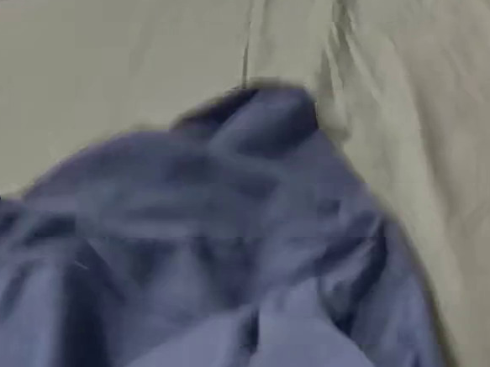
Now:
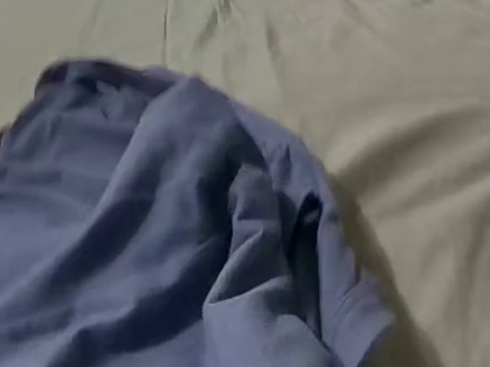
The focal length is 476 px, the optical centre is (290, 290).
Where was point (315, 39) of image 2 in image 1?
out of view
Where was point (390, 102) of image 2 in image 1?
out of view
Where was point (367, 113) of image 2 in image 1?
out of view
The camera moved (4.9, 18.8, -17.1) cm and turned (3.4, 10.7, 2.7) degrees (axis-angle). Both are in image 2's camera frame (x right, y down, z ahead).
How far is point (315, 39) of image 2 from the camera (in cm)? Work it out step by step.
In image 1: out of view, so can't triangulate
Depth ≈ 44.6 cm
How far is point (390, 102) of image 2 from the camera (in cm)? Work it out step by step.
In image 1: out of view, so can't triangulate
Depth ≈ 35.7 cm
